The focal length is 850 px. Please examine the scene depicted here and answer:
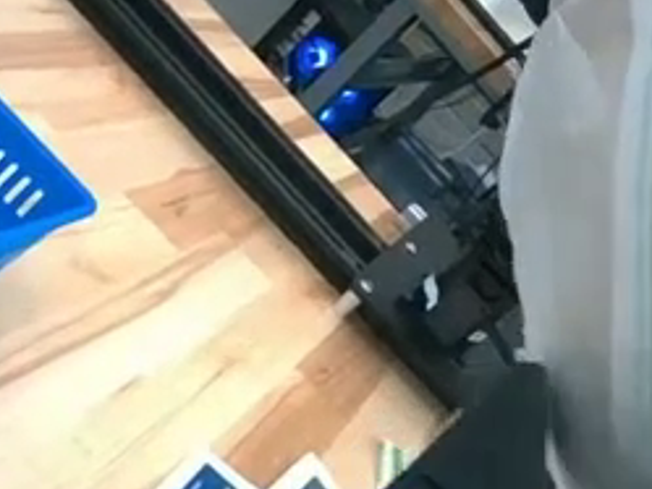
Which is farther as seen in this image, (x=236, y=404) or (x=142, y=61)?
(x=142, y=61)

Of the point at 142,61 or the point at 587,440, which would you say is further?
the point at 142,61

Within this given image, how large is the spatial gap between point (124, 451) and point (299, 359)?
143 millimetres

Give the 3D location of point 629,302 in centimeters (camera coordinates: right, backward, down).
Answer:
(3.2, -8.5, 0.6)

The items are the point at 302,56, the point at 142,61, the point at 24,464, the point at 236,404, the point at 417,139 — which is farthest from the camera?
the point at 417,139

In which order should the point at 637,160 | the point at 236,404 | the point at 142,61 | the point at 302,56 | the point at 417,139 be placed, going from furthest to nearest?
the point at 417,139, the point at 302,56, the point at 142,61, the point at 236,404, the point at 637,160

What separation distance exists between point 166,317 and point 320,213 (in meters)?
0.191

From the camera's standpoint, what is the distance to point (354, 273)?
1.862ft

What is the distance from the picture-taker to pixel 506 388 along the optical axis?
94 mm

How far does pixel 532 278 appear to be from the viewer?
9.9 centimetres

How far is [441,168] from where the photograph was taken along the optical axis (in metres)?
3.018

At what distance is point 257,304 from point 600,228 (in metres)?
0.417

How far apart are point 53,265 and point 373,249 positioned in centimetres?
25.9

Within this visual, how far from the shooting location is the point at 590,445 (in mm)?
91

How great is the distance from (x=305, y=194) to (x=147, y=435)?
269 mm

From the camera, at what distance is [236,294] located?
492 millimetres

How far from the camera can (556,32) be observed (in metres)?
0.093

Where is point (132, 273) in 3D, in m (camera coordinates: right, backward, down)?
(-0.092, -0.446, 0.014)

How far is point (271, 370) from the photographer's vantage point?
465mm

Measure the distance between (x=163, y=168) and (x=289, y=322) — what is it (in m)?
0.118

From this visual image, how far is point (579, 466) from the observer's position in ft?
0.305

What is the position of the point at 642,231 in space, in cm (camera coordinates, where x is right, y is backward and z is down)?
(3.3, -8.4, -0.1)

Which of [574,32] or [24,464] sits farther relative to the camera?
[24,464]
